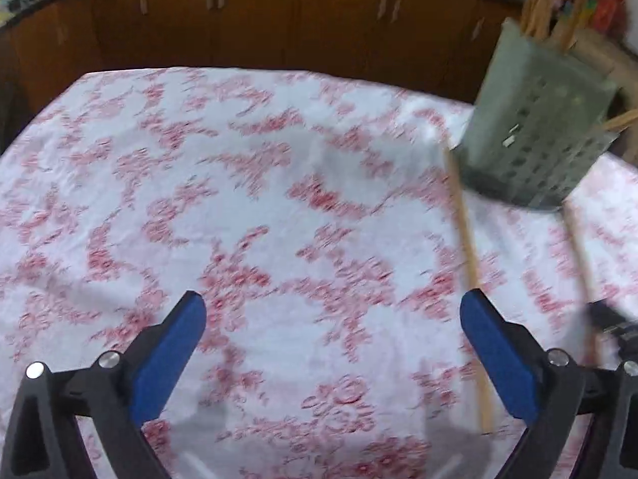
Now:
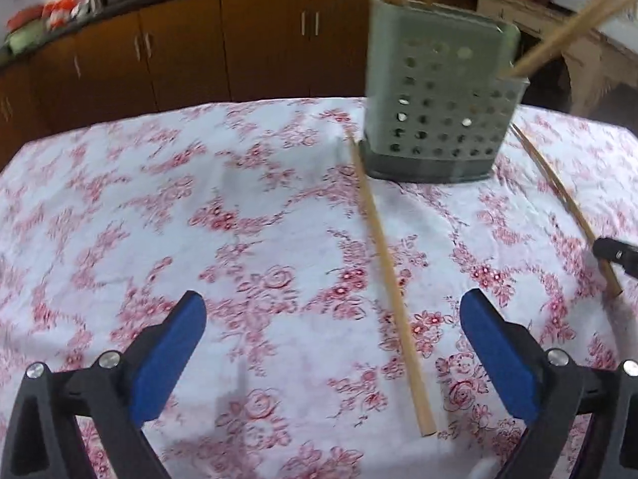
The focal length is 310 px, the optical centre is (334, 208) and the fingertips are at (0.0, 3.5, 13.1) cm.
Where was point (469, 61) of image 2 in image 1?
[578, 108]
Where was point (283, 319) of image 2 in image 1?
[378, 311]
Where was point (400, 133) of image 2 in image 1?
[501, 156]
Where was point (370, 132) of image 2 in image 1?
[473, 146]
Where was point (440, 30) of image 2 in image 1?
[565, 75]
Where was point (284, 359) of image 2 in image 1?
[377, 349]
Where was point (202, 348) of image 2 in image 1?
[294, 329]
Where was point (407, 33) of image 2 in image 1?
[538, 71]
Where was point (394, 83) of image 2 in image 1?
[511, 111]
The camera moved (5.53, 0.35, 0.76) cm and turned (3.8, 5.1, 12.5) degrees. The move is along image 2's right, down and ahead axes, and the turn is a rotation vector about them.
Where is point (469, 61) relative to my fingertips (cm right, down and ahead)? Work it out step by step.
Same point in image 1: (578, 108)
Lens distortion: too large to triangulate
Estimated depth ≈ 18.5 cm
Right of the camera ≈ 9.4 cm
Down from the camera ≈ -10.3 cm
From the fingertips = (right, down, depth) - fingertips = (9.4, -10.3, 18.5) - (0.0, 3.5, 13.1) = (9.4, -13.8, 5.4) cm
Would the fingertips close on that exact spot? no
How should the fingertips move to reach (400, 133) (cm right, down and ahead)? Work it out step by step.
Same point in image 1: (501, 156)
Lens distortion: too large to triangulate
Estimated depth ≈ 23.8 cm
Right of the camera ≈ 5.3 cm
Down from the camera ≈ -5.9 cm
From the fingertips = (right, down, depth) - fingertips = (5.3, -5.9, 23.8) - (0.0, 3.5, 13.1) = (5.3, -9.4, 10.7) cm
Would the fingertips close on that exact spot? no
